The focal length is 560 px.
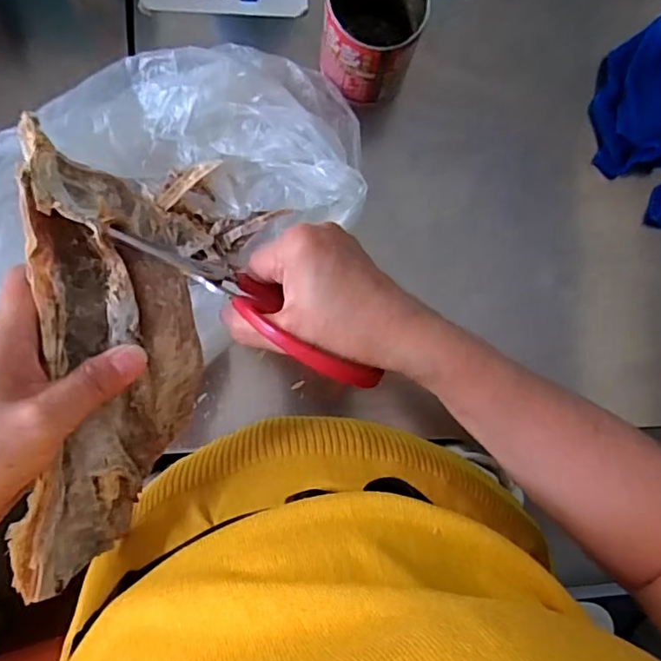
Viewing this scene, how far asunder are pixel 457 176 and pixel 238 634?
351mm

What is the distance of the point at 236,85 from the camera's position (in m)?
0.38

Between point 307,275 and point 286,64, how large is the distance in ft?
0.64

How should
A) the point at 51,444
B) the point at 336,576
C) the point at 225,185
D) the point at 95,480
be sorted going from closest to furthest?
the point at 336,576 → the point at 51,444 → the point at 95,480 → the point at 225,185

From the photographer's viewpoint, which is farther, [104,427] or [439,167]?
[439,167]

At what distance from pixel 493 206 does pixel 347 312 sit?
20.8 cm

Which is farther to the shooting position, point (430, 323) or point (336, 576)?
point (430, 323)

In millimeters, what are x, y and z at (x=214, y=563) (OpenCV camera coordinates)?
(-51, 103, 243)

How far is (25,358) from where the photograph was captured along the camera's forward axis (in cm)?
26.4

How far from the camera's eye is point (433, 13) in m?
0.45

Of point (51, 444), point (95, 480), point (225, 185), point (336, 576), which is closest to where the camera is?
point (336, 576)

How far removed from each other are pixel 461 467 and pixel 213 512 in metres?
0.16

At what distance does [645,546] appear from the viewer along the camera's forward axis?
10.88 inches

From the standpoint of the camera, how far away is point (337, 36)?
372 mm

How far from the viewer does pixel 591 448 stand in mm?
282

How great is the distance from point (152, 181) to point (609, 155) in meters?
0.34

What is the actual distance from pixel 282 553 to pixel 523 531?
0.604 ft

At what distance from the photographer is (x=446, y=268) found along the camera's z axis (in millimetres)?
419

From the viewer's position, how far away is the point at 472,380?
27.8cm

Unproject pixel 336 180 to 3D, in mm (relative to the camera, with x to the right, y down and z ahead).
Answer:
(5, -96, 372)

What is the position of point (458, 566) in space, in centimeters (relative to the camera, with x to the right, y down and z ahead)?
(5.8, 10.6, 24.2)

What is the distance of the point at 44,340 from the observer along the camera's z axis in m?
0.28
